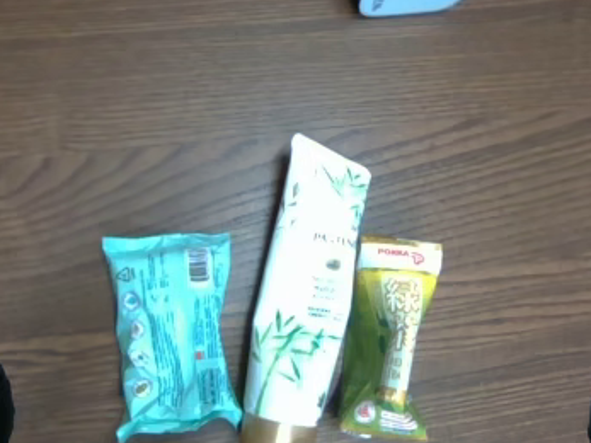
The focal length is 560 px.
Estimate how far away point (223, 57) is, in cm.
42.4
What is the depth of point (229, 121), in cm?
41.5
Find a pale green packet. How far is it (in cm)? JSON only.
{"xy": [171, 270], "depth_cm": 36.5}
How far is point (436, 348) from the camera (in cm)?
40.9
